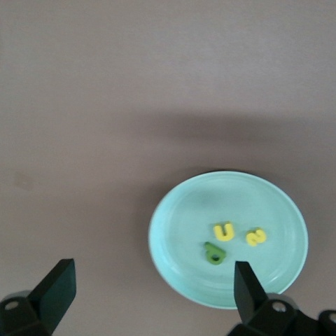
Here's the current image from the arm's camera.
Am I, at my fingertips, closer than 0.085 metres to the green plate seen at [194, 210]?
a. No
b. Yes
a

